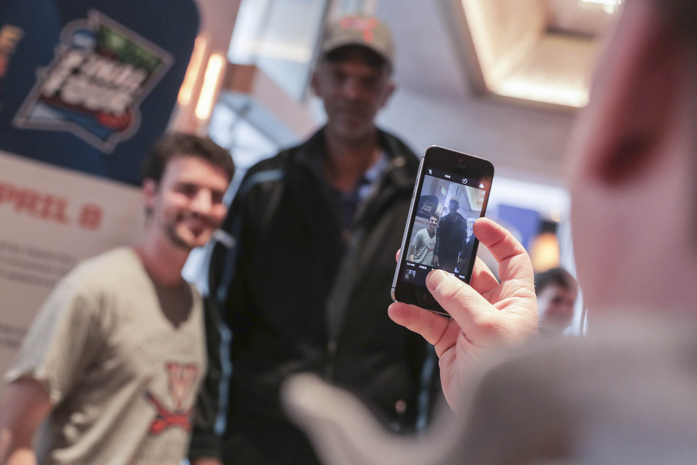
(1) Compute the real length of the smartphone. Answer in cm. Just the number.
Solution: 12.0
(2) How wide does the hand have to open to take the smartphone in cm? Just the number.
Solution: 5.6
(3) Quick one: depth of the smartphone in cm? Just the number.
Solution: 71.9
